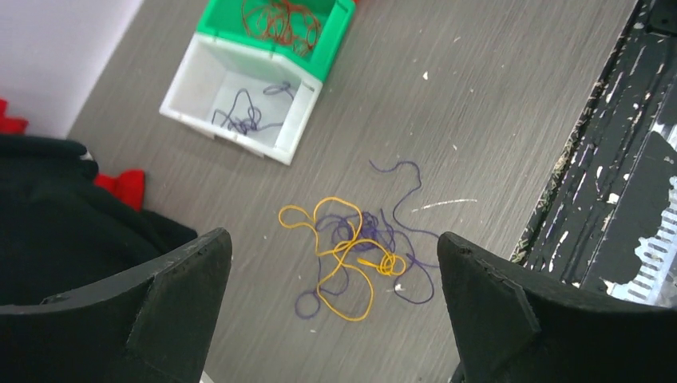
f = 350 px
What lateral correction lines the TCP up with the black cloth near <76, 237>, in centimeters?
left: 27.6 centimeters

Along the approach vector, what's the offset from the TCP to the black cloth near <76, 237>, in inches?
4.5 inches

